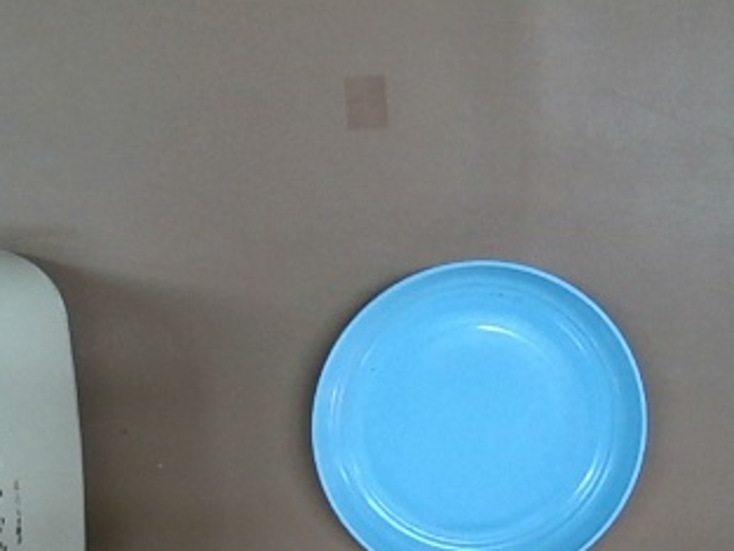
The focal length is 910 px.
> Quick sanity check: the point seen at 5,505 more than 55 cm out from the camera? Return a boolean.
False
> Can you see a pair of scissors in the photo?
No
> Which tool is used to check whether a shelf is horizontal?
A spirit level
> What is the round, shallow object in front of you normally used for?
It is normally used for serving or holding food.
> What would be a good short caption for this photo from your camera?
A tabletop seen from above
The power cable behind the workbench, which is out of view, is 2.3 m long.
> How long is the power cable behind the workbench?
The power cable behind the workbench is 2.3 m long.
